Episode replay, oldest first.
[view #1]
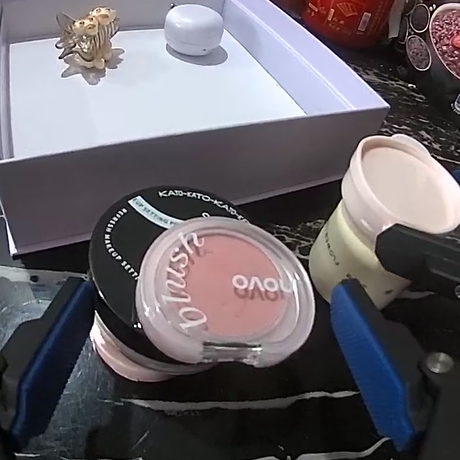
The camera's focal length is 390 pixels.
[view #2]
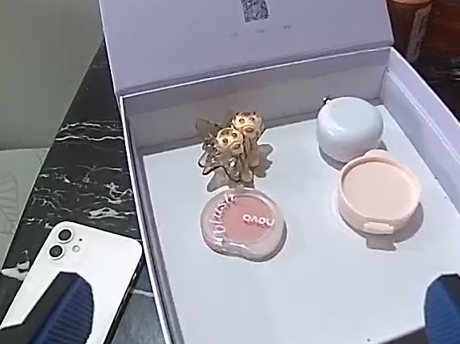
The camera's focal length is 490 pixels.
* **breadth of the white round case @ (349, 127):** 0.050 metres.
